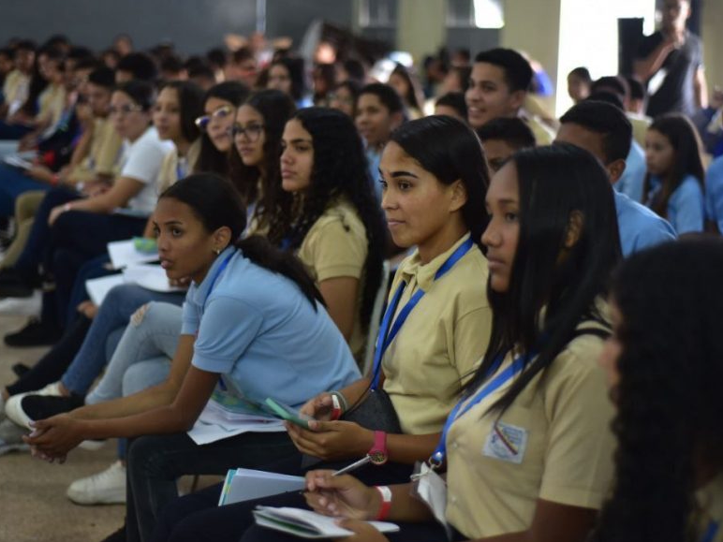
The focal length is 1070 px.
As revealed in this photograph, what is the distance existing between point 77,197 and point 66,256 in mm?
790

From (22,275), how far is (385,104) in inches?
82.9

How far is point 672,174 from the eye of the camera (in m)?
4.30

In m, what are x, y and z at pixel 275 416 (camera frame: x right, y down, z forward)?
(-0.21, 0.35, 2.62)

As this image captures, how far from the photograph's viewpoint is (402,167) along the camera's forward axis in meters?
2.34

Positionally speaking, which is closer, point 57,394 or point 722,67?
point 57,394

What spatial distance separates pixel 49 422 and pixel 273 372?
558mm

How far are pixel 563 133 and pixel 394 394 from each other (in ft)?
4.50

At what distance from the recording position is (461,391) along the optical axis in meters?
2.14

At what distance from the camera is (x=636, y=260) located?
1.30 metres

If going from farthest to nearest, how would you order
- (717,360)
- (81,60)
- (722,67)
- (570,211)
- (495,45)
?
(495,45) > (81,60) > (722,67) > (570,211) > (717,360)

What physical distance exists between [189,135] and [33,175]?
1855 millimetres

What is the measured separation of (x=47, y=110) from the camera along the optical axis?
8.92 meters

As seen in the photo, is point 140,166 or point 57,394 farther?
point 140,166

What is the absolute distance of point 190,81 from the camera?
5.09 meters

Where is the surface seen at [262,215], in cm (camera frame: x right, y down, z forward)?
(-33, -18, 355)

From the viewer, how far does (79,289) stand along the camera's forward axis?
4692 mm

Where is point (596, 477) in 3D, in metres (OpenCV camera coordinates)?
(0.33, 0.29, 1.49)

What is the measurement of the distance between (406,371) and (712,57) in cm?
559

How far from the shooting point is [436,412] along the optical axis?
2180 mm

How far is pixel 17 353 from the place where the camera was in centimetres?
504

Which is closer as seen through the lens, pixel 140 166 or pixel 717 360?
pixel 717 360

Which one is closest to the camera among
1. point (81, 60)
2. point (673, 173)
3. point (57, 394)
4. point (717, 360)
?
point (717, 360)
